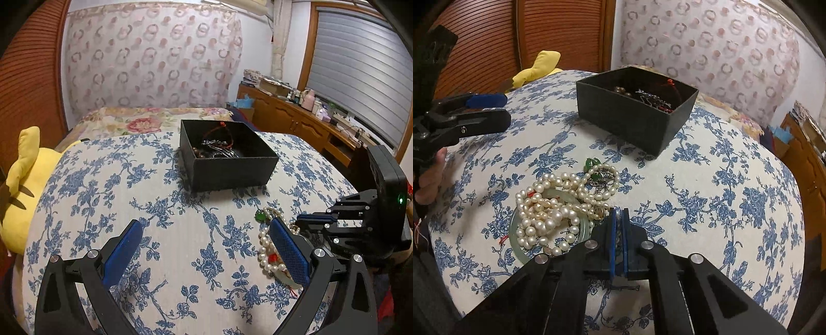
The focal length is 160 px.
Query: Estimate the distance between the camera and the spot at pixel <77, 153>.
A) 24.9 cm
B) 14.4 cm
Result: A
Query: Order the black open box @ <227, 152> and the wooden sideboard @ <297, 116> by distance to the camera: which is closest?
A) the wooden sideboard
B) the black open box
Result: B
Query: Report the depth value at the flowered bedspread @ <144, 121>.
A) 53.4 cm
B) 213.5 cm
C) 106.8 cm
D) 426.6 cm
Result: C
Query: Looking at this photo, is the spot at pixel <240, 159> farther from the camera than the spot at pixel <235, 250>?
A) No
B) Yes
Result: B
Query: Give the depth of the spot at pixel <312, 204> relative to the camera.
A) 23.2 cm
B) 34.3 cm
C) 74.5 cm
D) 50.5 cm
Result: A
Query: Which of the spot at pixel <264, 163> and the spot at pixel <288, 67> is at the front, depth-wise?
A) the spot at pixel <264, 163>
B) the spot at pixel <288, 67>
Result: A
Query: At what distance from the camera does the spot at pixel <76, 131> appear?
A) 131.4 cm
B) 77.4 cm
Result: B
